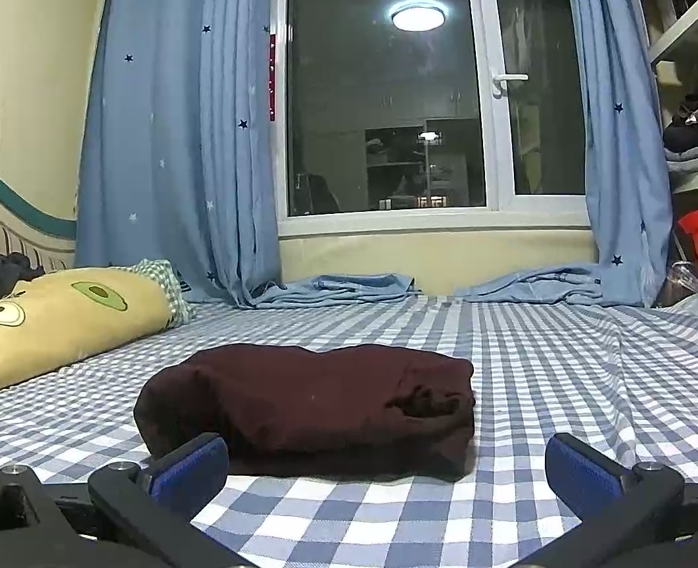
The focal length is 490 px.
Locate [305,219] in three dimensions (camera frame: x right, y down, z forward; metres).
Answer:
(-0.158, -0.235, 1.783)

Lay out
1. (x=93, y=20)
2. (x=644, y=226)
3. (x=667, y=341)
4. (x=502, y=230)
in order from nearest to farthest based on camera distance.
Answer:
(x=667, y=341), (x=644, y=226), (x=502, y=230), (x=93, y=20)

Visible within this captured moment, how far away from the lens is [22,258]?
118.3 cm

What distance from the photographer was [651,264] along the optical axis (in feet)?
3.880

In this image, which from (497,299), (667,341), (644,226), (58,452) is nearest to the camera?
(58,452)

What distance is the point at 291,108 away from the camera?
6.232ft

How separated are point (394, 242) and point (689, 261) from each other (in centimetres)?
98.5

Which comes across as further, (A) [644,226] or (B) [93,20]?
(B) [93,20]

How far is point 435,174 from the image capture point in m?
1.788

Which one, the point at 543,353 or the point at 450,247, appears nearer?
the point at 543,353

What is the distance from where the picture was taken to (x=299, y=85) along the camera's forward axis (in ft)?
6.190

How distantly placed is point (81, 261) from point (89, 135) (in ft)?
1.755

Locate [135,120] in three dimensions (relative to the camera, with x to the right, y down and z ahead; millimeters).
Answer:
(-885, -677, 1809)

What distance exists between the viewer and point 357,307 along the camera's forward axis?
4.906 ft

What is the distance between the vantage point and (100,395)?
0.639 metres

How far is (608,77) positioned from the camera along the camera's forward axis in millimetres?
1306

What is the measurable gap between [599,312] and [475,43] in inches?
48.26

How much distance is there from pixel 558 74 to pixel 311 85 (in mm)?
973

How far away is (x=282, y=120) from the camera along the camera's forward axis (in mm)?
1861

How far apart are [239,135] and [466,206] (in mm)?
852

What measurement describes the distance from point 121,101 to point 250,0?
676 millimetres

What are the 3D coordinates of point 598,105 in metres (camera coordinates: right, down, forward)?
(0.770, -0.577, 1.332)
